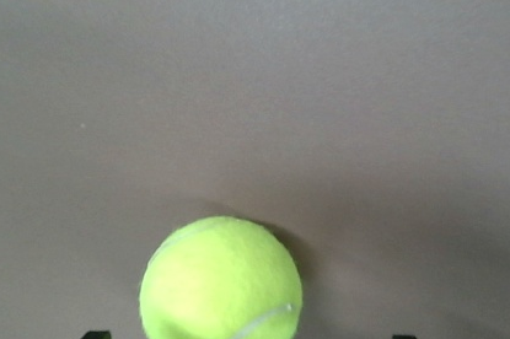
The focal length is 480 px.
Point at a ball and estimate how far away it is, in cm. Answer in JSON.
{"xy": [219, 299], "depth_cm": 15.5}
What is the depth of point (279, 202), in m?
0.214
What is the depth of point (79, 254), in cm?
23.9
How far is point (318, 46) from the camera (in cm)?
19.8
